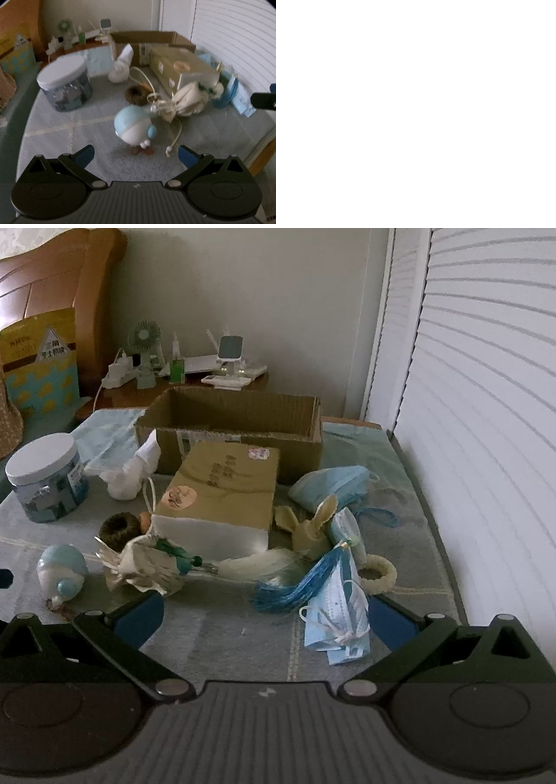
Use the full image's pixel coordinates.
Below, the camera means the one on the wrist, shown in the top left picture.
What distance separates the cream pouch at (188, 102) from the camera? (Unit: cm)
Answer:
16.0 centimetres
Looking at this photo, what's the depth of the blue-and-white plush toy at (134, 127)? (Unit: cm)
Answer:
14.4 centimetres
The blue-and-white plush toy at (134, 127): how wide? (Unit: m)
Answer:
0.052 metres
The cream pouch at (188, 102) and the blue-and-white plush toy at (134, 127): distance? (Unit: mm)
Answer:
78 millimetres
